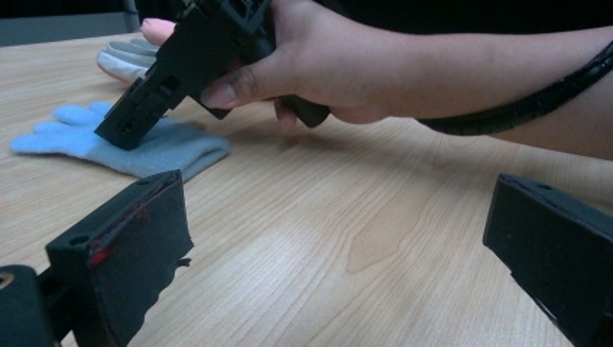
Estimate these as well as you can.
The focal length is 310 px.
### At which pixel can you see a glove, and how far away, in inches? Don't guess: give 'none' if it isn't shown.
(169, 145), 8.6 in

